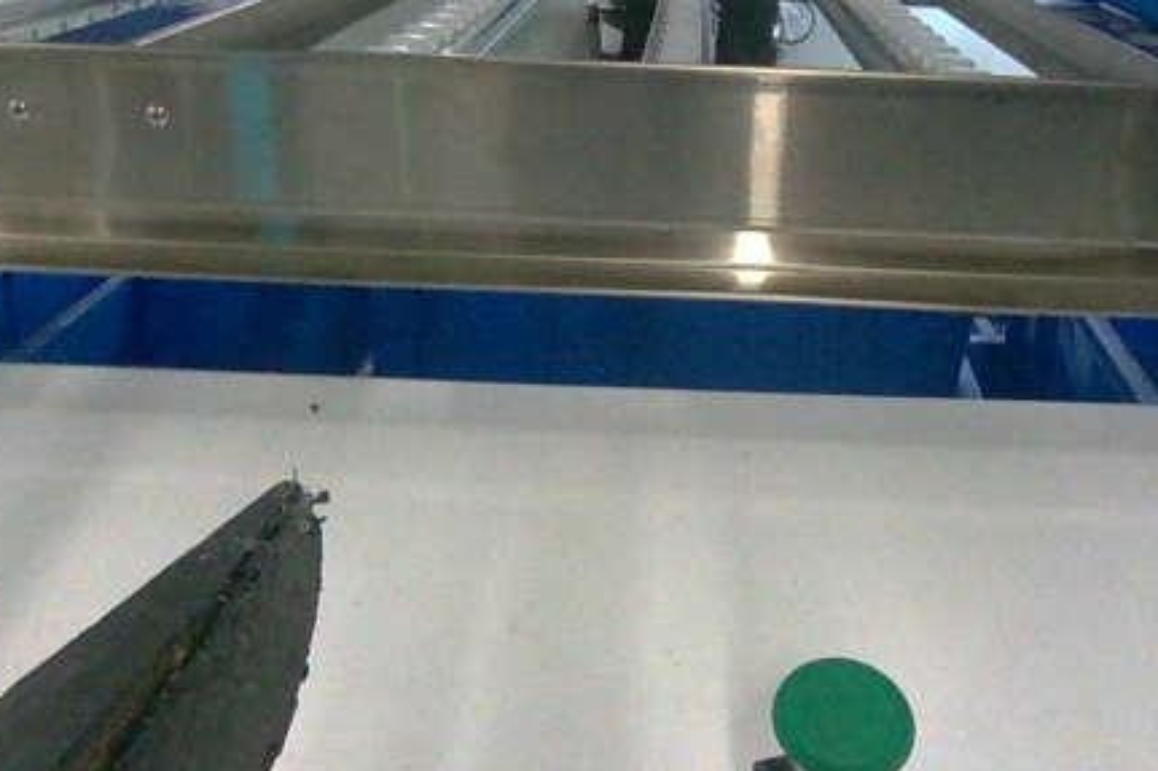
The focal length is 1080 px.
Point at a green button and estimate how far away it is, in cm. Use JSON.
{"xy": [842, 715], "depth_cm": 28.5}
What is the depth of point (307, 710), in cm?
36.3
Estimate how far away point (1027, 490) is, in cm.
47.3
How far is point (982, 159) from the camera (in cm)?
42.2
